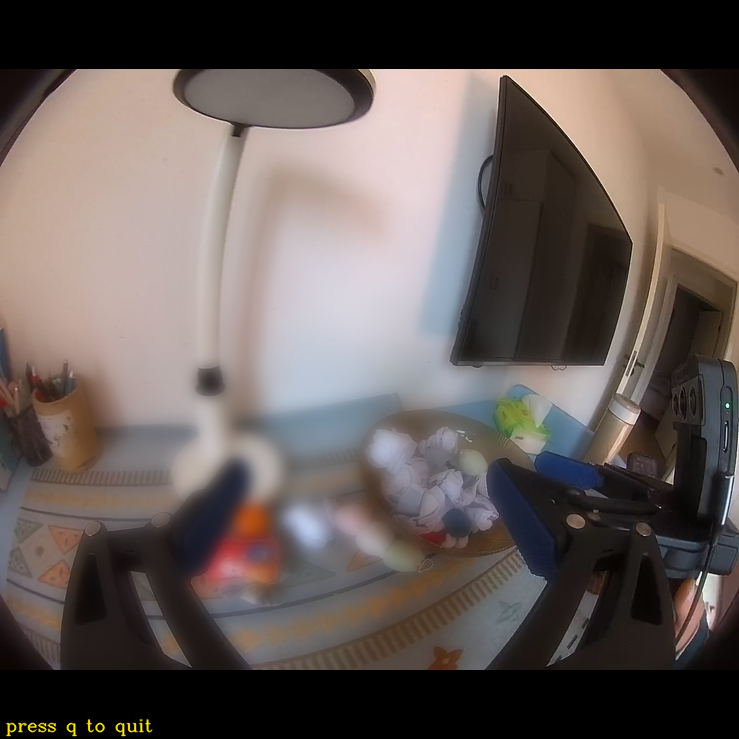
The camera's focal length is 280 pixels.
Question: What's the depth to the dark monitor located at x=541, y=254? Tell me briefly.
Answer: Roughly 42.3 cm from the viewpoint.

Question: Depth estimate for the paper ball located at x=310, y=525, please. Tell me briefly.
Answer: 26.9 cm from the camera.

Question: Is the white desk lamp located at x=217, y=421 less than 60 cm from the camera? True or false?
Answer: true

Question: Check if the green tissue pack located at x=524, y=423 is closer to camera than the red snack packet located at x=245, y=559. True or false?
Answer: false

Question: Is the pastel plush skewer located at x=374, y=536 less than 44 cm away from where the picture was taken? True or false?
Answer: true

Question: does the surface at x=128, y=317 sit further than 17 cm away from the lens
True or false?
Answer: true

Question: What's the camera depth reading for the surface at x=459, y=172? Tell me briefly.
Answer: Somewhere near 38.7 cm.

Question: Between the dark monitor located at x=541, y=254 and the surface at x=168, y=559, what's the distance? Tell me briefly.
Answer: Best guess: 59.9 cm.

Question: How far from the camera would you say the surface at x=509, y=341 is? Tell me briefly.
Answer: It's roughly 48.0 cm from the lens.

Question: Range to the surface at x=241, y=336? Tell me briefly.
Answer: It's roughly 37.4 cm from the lens.

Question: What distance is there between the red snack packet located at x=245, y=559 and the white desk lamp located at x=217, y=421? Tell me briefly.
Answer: Estimated: 18.0 cm.

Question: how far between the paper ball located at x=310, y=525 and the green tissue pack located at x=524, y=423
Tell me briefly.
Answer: Approximately 45.8 cm.

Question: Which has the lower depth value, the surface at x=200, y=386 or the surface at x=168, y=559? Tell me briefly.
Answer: The surface at x=168, y=559 is in front.

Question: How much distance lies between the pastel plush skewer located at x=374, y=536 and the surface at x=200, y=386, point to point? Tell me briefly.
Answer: The distance is about 26.8 cm.

